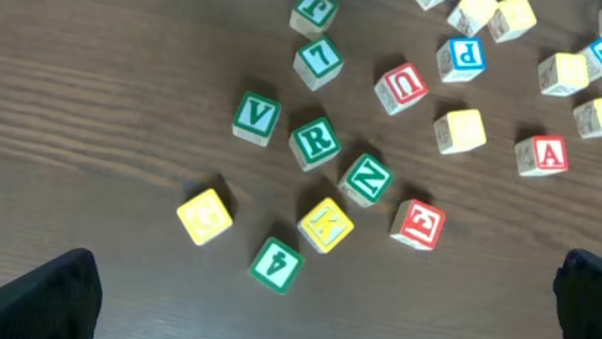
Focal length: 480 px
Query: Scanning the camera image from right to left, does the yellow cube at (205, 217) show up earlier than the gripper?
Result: no
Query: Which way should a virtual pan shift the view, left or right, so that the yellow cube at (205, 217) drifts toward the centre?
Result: left
